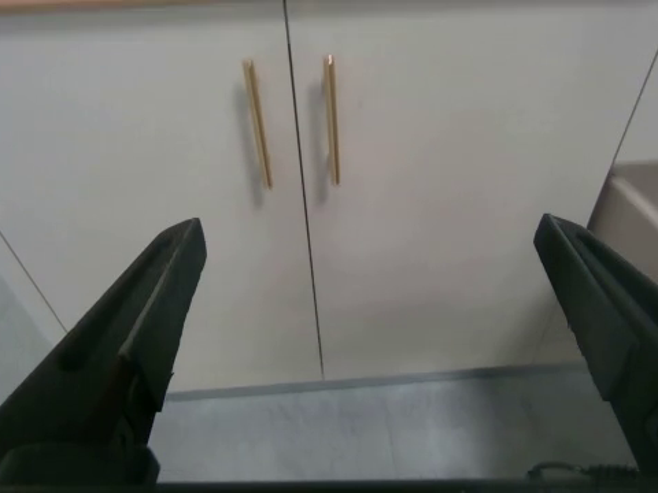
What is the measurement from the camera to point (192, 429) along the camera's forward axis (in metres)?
0.894

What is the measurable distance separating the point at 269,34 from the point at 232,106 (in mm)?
86

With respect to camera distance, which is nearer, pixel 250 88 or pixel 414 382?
pixel 250 88

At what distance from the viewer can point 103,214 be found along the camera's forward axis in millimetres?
576

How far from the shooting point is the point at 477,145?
1.808ft

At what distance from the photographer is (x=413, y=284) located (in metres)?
0.701

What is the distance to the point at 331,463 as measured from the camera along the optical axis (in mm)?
836

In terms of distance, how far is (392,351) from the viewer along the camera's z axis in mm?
809

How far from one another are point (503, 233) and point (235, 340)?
45.9 centimetres

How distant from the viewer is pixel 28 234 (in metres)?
0.587

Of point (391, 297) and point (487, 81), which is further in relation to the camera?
point (391, 297)

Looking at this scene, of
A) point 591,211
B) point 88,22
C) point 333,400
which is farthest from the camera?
point 333,400

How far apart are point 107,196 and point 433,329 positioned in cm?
54.6

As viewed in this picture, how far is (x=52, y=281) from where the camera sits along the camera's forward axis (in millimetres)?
639

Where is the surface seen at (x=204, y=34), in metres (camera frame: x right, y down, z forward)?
(-0.122, -0.209, 0.448)

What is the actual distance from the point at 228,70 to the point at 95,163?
0.197 metres

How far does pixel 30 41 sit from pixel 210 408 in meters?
0.719

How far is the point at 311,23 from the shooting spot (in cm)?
44.8

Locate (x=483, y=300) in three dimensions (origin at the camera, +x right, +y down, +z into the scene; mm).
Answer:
(258, 91, 739)

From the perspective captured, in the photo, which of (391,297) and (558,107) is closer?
(558,107)

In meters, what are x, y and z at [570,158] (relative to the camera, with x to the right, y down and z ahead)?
(0.314, -0.114, 0.572)

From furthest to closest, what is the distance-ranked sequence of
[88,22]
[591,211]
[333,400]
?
[333,400]
[591,211]
[88,22]

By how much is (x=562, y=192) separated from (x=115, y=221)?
1.956 feet
